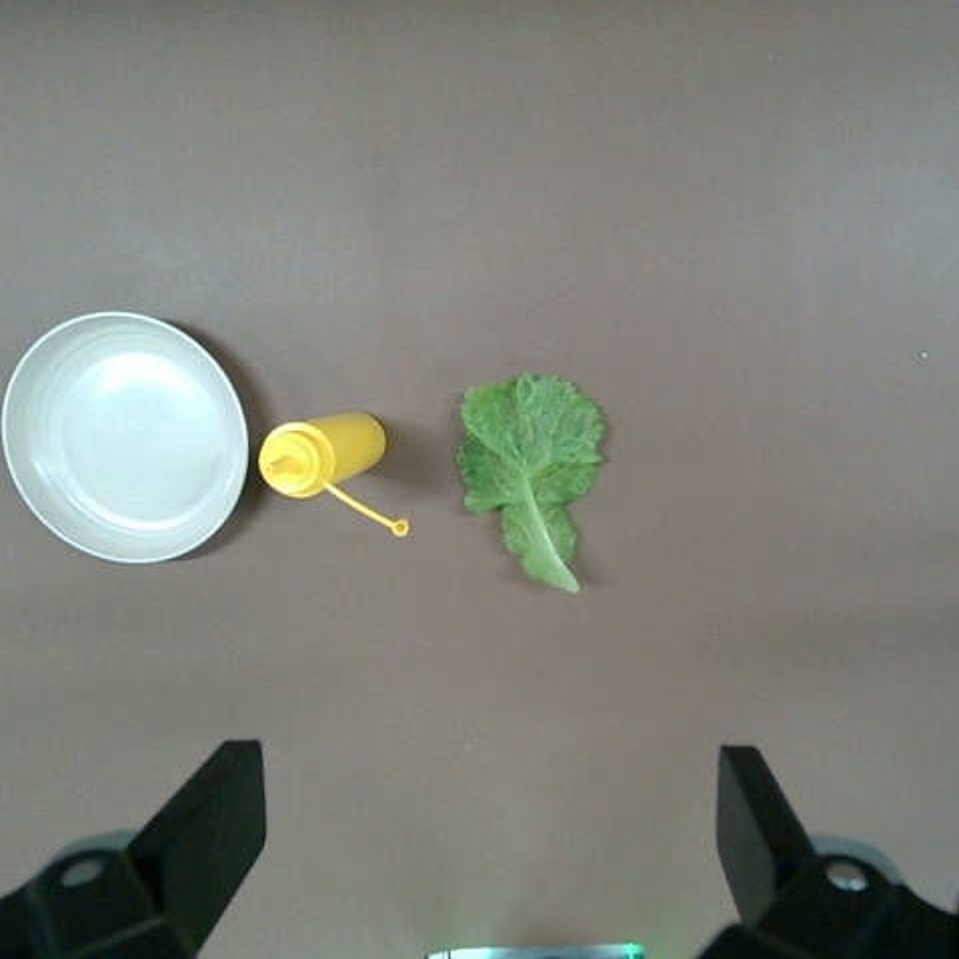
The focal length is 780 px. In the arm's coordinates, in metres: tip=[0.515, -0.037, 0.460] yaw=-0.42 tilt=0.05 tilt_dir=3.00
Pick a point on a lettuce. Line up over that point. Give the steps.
Lettuce: pixel (535, 469)
Spot straight below the gripper: (559, 482)
Gap right in the image ~ -0.018 m
Gap up in the image ~ 0.012 m
Image right, in the arm's axes = (cos(yaw), sin(yaw)) = (cos(-0.42), sin(-0.42)) = (0.913, -0.408)
Image up, in the arm's axes = (-sin(yaw), cos(yaw)) = (0.408, 0.913)
Move = gap right * image right + gap up * image up = -0.018 * (0.913, -0.408) + 0.012 * (0.408, 0.913) = (-0.012, 0.018) m
Target = tip + move = (0.515, -0.037) + (-0.012, 0.018) = (0.503, -0.019) m
Distance to move = sqrt((-0.012)**2 + 0.018**2) = 0.022 m
Lined up before the move (within 0.02 m)? 0.022 >= 0.02, so no
